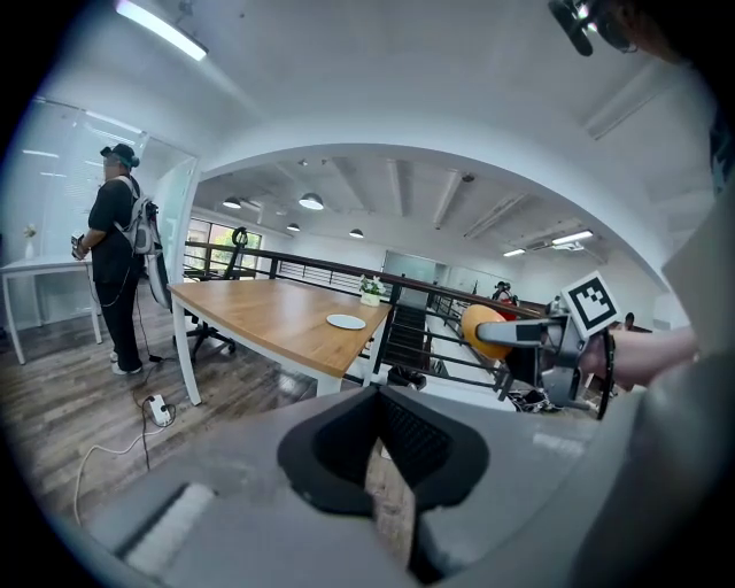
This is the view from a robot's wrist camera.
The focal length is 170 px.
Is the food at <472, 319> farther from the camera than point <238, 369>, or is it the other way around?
Point <238, 369>.
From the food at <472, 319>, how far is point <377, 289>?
0.816 metres.
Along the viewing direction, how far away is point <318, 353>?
0.388 metres.
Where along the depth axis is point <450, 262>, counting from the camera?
5.097 metres.
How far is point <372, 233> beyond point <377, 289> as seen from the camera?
4.403 metres.
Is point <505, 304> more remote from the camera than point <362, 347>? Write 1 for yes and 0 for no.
1
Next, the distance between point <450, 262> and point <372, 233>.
2.651 metres.
